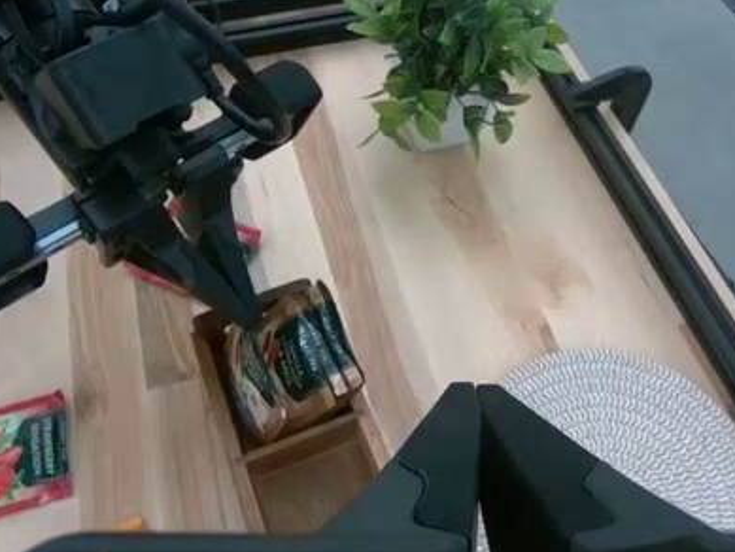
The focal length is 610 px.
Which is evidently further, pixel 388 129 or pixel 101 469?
pixel 388 129

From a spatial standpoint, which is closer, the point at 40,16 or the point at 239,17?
the point at 40,16

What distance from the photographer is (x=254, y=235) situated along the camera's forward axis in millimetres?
446

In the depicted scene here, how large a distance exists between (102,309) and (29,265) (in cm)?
15.2

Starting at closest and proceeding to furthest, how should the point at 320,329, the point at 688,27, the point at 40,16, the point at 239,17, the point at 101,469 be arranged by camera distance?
1. the point at 40,16
2. the point at 320,329
3. the point at 101,469
4. the point at 239,17
5. the point at 688,27

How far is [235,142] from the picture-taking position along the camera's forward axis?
0.314 metres

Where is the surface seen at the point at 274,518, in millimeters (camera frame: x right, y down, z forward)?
(-51, 136, 342)

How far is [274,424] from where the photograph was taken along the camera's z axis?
327 millimetres

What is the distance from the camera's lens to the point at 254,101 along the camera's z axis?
29.7 centimetres

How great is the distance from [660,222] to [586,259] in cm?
6.0

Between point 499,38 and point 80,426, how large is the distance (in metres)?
0.348

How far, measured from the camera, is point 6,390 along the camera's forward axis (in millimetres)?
390

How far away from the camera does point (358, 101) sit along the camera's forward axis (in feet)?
1.722

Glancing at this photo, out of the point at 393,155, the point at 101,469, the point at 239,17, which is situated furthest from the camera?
the point at 239,17

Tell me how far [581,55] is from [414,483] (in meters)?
1.987

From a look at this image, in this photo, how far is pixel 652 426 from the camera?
36.3cm

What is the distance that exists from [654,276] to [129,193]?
0.347 m

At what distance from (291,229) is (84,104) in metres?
0.235

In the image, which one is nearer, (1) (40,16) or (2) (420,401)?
(1) (40,16)

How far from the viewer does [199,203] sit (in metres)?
0.291

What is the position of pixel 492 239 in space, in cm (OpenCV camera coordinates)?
(9.2, -2.7, 44.8)

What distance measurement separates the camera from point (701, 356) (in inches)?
15.53

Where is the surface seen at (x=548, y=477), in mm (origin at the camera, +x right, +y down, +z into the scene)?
(21, 23, 68)
